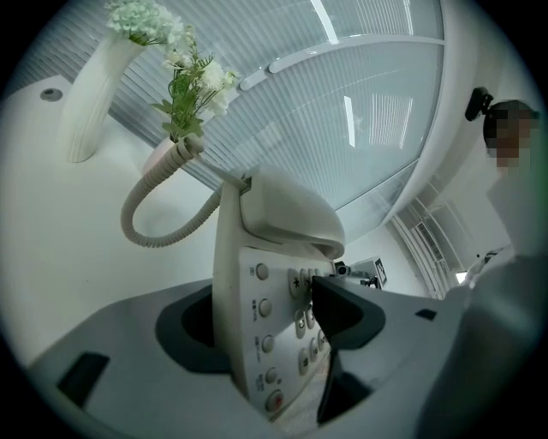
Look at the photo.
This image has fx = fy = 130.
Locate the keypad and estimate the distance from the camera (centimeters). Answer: <299, 321>, 7.7 cm
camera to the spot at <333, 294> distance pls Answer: 6.3 cm.
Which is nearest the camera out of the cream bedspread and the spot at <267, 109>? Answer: Not visible.
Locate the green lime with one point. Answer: No green lime in this image.
